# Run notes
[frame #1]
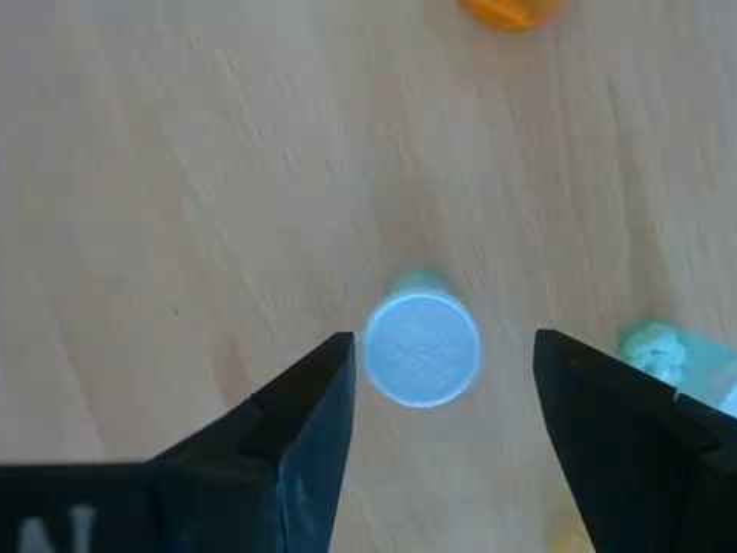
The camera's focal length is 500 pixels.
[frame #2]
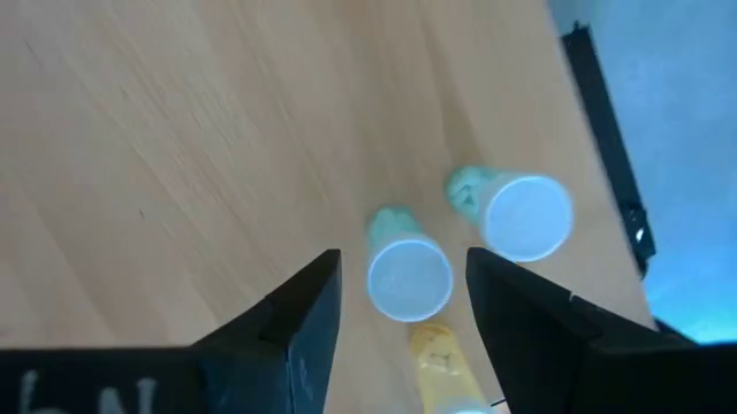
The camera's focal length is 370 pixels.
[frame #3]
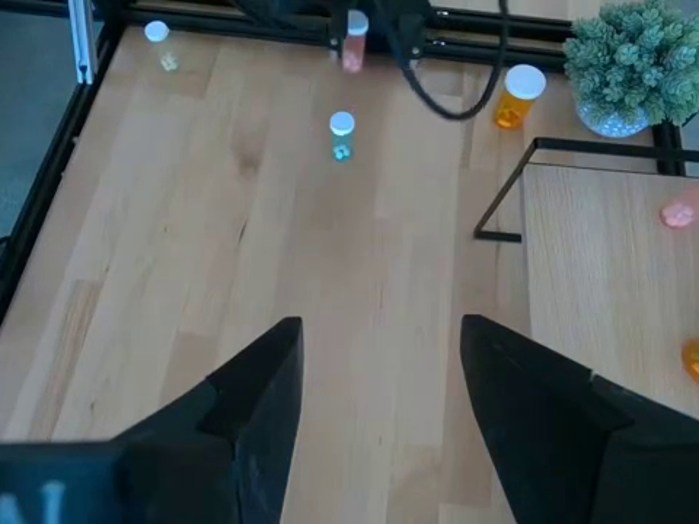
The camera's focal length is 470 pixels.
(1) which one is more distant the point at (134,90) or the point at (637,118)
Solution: point at (134,90)
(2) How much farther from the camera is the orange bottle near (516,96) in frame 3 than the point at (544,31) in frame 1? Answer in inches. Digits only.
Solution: 15.1
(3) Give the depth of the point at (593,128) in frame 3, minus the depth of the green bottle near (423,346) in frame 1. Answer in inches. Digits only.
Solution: 17.5
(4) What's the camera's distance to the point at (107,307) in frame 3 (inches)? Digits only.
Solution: 19.6
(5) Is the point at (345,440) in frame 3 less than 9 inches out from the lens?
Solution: nope
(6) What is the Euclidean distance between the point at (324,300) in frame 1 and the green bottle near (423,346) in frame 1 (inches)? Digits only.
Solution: 2.5
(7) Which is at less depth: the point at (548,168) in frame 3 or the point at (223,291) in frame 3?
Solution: point at (548,168) in frame 3
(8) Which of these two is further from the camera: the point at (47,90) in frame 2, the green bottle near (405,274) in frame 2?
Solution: point at (47,90) in frame 2
